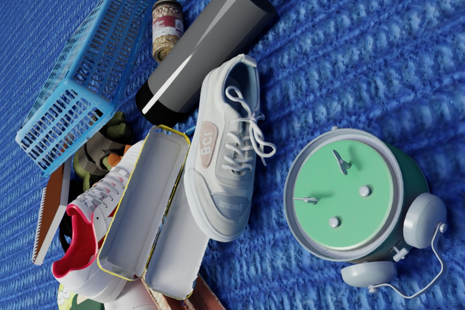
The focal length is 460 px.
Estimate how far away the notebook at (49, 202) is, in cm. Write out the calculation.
Opposite edges: (59, 165), (42, 263)
True size across the line of sight ~ 19.6 cm
Size in the image = sqrt((59 - 42)**2 + (263 - 165)**2) = 99 px
Depth = focal length * true size / size in the image = 460 * 19.6 / 99 = 91.1 cm
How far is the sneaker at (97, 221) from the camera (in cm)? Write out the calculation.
Opposite edges: (132, 145), (113, 300)
True size across the line of sight ~ 21.3 cm
Size in the image = sqrt((132 - 113)**2 + (300 - 145)**2) = 156 px
Depth = focal length * true size / size in the image = 460 * 21.3 / 156 = 62.8 cm
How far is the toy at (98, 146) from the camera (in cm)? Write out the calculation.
Opposite edges: (77, 176), (128, 125)
True size across the line of sight ~ 13.6 cm
Size in the image = sqrt((128 - 77)**2 + (176 - 125)**2) = 72 px
Depth = focal length * true size / size in the image = 460 * 13.6 / 72 = 86.9 cm
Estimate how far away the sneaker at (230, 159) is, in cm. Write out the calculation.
Opposite edges: (251, 56), (212, 239)
True size across the line of sight ~ 23.2 cm
Size in the image = sqrt((251 - 212)**2 + (239 - 56)**2) = 187 px
Depth = focal length * true size / size in the image = 460 * 23.2 / 187 = 57.1 cm
